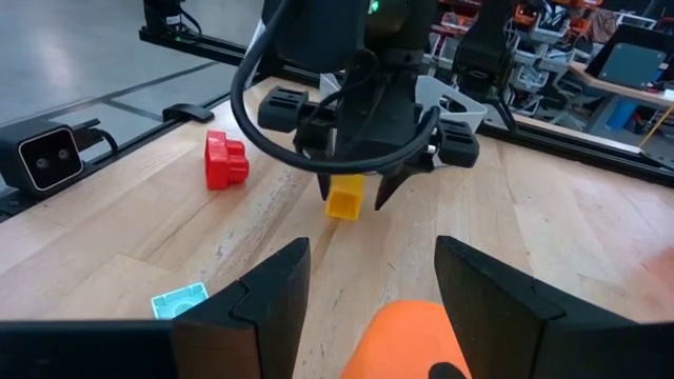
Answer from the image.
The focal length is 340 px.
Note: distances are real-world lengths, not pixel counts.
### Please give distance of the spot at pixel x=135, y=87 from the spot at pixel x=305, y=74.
About 90 inches apart.

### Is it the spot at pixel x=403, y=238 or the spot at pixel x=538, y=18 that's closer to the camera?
The spot at pixel x=403, y=238 is closest.

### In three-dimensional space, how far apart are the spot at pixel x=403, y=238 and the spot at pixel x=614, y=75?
My estimate is 83 inches.

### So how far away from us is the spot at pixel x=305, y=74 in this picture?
Maybe 25 inches.

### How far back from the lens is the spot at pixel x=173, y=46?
Close to 26 inches.

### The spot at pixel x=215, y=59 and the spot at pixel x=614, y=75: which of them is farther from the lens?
The spot at pixel x=614, y=75 is the farther one.

